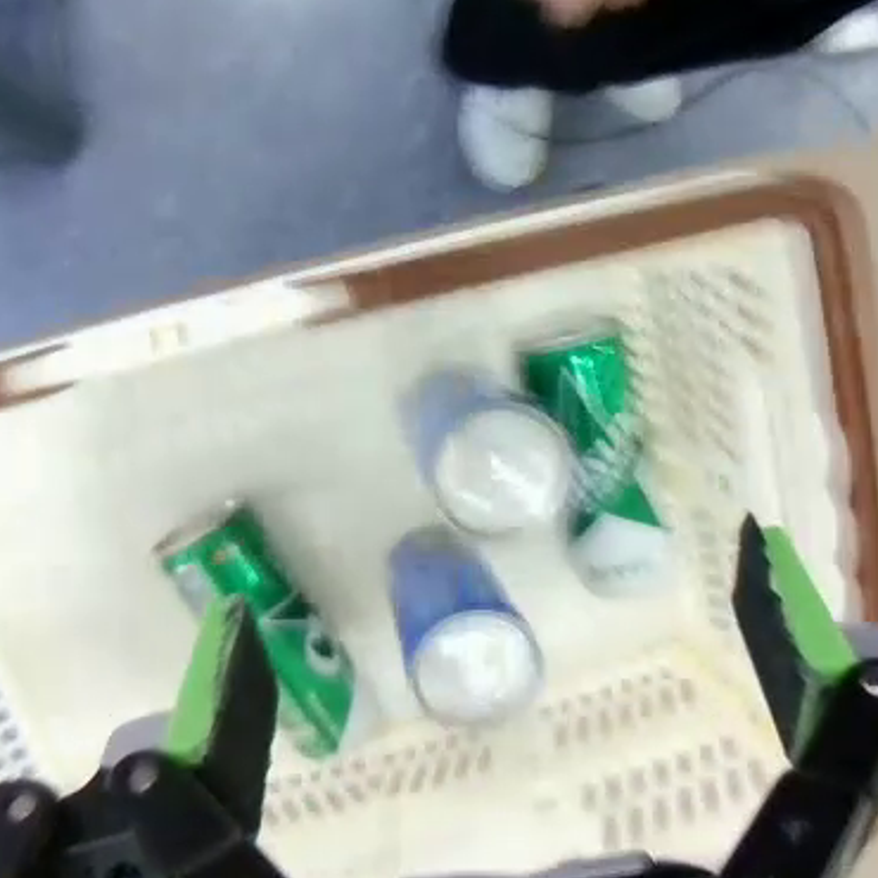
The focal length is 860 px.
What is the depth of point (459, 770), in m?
0.395
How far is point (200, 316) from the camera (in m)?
0.215
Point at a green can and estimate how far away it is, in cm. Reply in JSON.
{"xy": [577, 383], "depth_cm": 38.8}
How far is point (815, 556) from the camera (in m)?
0.269
